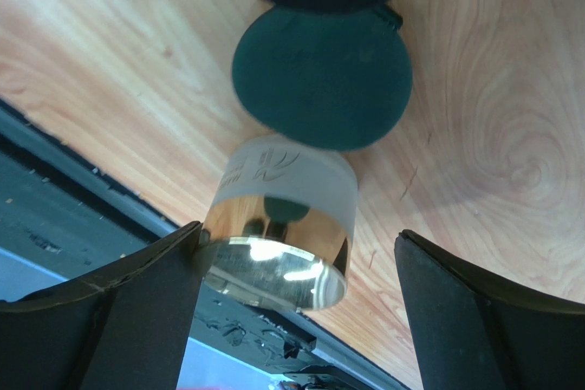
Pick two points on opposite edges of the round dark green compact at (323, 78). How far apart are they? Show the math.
Physical size: about 5.1 cm
Edge pixels: (233, 79), (411, 78)
Apparent size = sqrt((411 - 233)^2 + (79 - 78)^2) = 178 px
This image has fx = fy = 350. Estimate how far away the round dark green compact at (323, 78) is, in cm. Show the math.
Depth = focal length * physical size / apparent size = 350 * 5.1 / 178 = 10.0 cm
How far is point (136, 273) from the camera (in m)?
0.093
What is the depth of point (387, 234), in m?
0.171
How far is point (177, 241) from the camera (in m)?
0.124
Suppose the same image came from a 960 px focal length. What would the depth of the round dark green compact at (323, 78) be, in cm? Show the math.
Depth = focal length * physical size / apparent size = 960 * 5.1 / 178 = 27.5 cm
